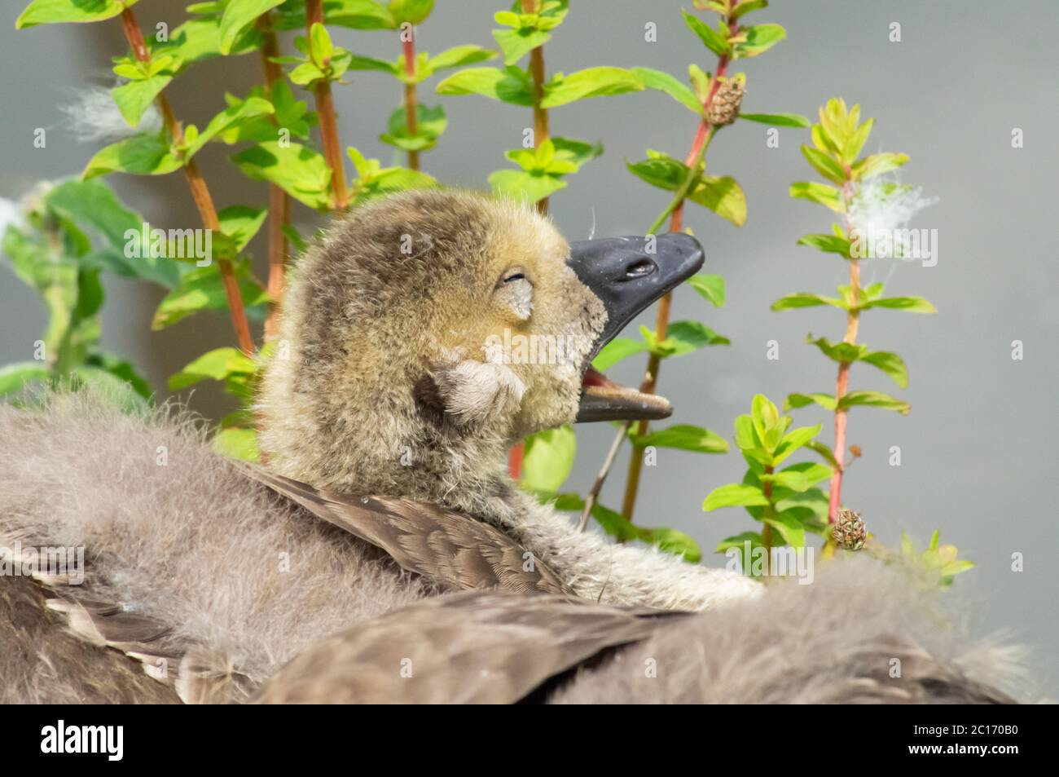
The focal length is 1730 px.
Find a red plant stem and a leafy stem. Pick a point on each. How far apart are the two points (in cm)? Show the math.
Red plant stem: pixel (668, 299), depth ≈ 42.3 cm
Leafy stem: pixel (846, 366), depth ≈ 41.0 cm
Offset in the image plane ≈ 4.4 cm
Depth offset = 42.3 - 41.0 = 1.3 cm
Distance = √(offset in the image plane² + depth offset²) = √(4.4² + 1.3²) = 4.6 cm
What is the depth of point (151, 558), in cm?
32.4
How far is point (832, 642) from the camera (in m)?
0.29
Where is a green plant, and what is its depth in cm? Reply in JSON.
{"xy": [848, 244], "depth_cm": 40.1}
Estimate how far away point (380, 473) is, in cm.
36.6
